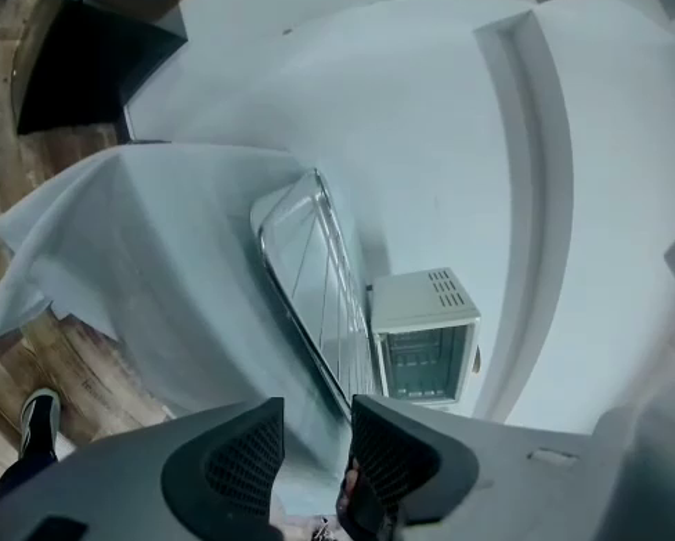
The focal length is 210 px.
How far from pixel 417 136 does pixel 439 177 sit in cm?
14.6

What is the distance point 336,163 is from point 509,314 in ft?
2.90

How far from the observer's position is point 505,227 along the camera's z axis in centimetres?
62.2

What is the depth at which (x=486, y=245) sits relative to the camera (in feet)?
2.17

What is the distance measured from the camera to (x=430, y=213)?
0.67m

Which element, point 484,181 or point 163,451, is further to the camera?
point 484,181

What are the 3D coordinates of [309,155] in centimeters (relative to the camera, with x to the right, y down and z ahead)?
(-9.1, -39.3, 66.7)

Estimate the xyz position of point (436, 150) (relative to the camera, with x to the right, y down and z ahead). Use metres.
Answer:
(0.312, -0.379, 0.589)

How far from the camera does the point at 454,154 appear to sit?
0.58 meters

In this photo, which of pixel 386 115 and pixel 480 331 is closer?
pixel 386 115

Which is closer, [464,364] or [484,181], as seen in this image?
[464,364]

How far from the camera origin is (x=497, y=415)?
2.877 ft

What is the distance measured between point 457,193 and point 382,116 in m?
0.34

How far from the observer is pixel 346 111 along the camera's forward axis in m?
0.59

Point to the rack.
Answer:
[324, 267]

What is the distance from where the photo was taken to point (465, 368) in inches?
17.01

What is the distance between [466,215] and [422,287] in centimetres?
30.2

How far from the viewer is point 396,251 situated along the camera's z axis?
73.6 centimetres
